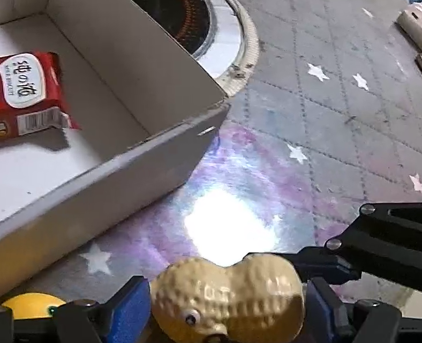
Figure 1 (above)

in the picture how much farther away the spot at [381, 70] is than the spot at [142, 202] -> Approx. 22.2 cm
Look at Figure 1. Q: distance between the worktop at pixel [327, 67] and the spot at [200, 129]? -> Approx. 24.6 cm
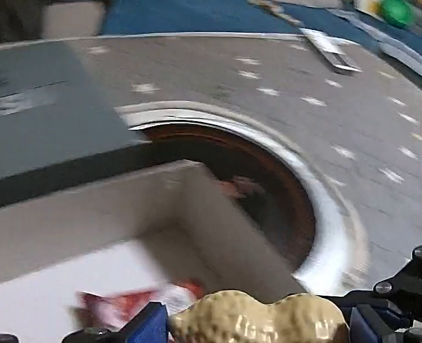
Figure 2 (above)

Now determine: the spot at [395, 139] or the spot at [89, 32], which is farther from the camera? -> The spot at [89, 32]
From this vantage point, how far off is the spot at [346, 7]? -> Approx. 251.3 cm
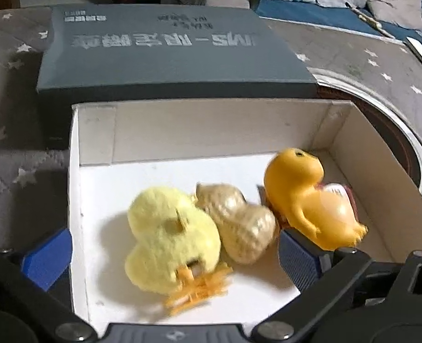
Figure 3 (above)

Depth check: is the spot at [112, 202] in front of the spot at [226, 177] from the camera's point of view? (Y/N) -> Y
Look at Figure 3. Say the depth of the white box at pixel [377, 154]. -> Approx. 31.6 cm
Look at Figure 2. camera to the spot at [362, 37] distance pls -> Approx. 218.9 cm
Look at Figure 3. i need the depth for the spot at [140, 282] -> Approx. 21.4 cm
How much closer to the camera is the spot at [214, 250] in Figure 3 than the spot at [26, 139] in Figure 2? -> 7.4 cm
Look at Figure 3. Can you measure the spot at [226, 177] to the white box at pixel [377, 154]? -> Approx. 15.0 cm
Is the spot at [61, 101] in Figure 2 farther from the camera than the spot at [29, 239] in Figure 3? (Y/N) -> Y
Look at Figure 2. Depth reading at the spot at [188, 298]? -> Approx. 26.5 cm
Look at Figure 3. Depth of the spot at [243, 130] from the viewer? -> Approx. 32.7 cm
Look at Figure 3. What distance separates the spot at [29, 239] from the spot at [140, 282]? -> Approx. 10.1 cm
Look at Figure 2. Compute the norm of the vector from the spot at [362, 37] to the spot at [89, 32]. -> Approx. 152.9 cm
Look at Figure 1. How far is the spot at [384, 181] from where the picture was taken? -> Approx. 31.1 cm
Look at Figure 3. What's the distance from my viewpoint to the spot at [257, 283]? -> Approx. 25.8 cm
